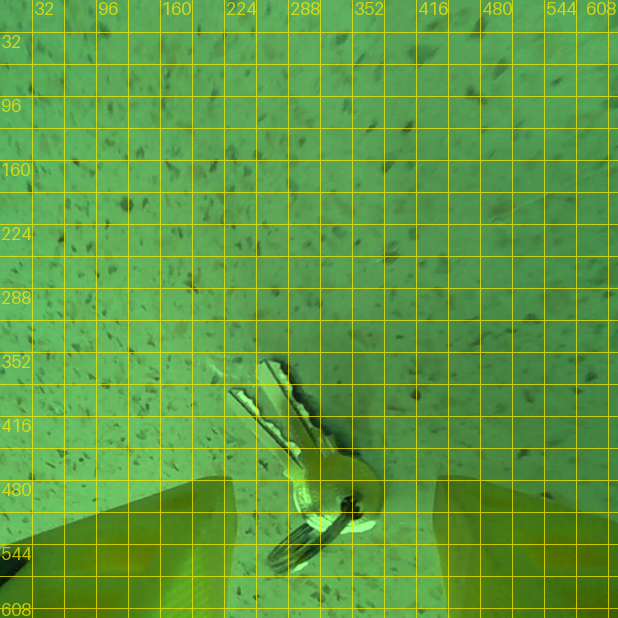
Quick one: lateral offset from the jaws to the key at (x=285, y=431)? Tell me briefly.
Maybe 1.1 centimeters left.

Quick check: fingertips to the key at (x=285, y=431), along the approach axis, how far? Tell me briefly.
The key at (x=285, y=431): 2.0 centimeters.

